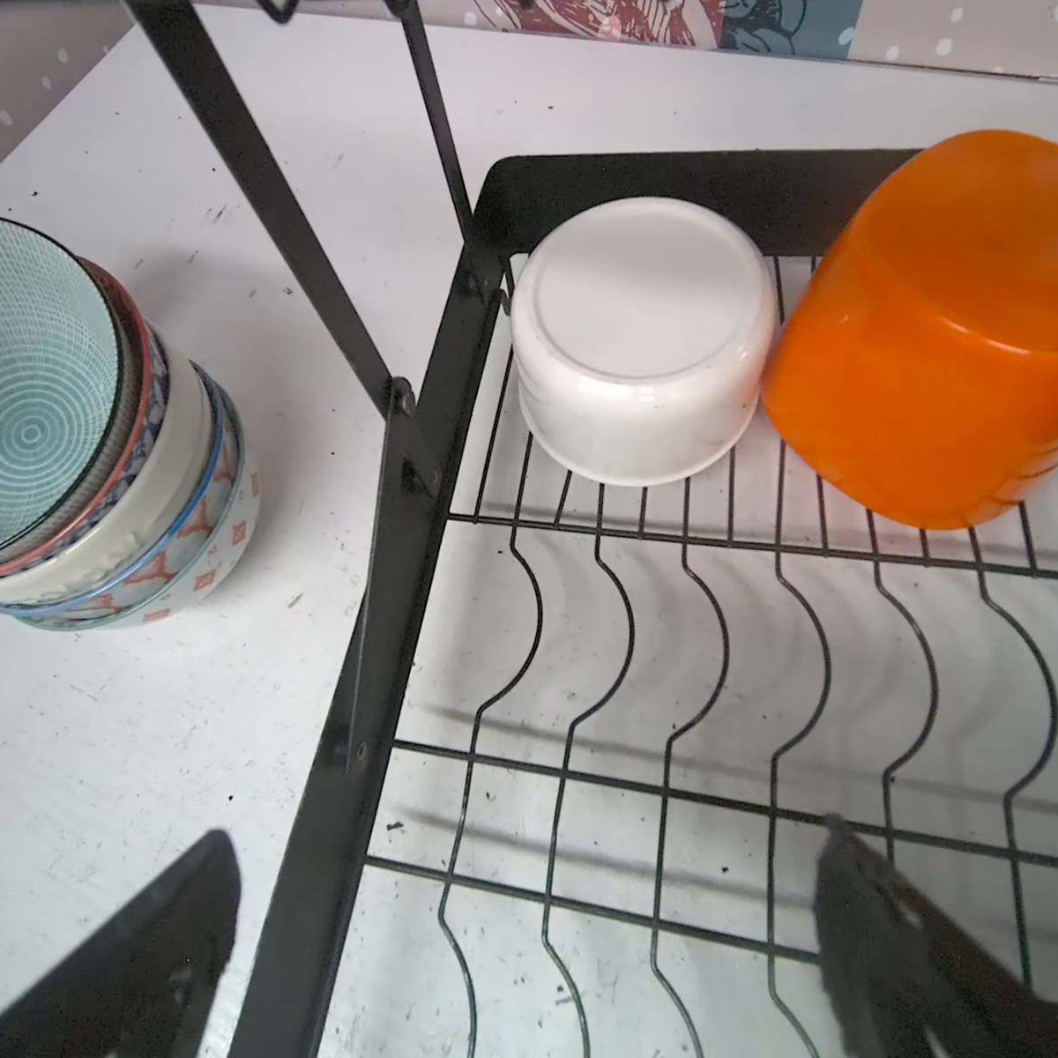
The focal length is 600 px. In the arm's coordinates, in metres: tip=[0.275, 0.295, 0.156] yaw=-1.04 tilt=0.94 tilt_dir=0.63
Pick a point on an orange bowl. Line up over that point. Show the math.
Orange bowl: at (976, 317)
Where the gripper would land: (576, 849)
Gap right in the picture: about 0.128 m
Gap up in the picture: about 0.129 m
Picture right, in the arm's axes = (cos(yaw), sin(yaw)) = (cos(-1.04), sin(-1.04)) = (0.506, -0.862)
Picture up, in the arm's axes = (-sin(yaw), cos(yaw)) = (0.862, 0.506)
Move = gap right * picture right + gap up * picture up = 0.128 * (0.506, -0.862) + 0.129 * (0.862, 0.506) = (0.176, -0.045) m
Goal = tip + move = (0.275, 0.295) + (0.176, -0.045) = (0.451, 0.250) m
Distance to move = sqrt(0.176^2 + (-0.045)^2) = 0.182 m
Lined up already (within 0.02 m)? 0.182 >= 0.02, so no
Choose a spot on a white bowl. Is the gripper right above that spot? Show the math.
White bowl: at (641, 321)
Where the gripper would land: (576, 849)
Gap right in the picture: about 0.036 m
Gap up in the picture: about 0.163 m
Picture right, in the arm's axes = (cos(yaw), sin(yaw)) = (cos(-1.04), sin(-1.04)) = (0.506, -0.862)
Picture up, in the arm's axes = (-sin(yaw), cos(yaw)) = (0.862, 0.506)
Move = gap right * picture right + gap up * picture up = 0.036 * (0.506, -0.862) + 0.163 * (0.862, 0.506) = (0.159, 0.051) m
Goal = tip + move = (0.275, 0.295) + (0.159, 0.051) = (0.434, 0.346) m
Distance to move = sqrt(0.159^2 + 0.051^2) = 0.167 m
Lined up (within 0.02 m)? 0.167 >= 0.02, so no
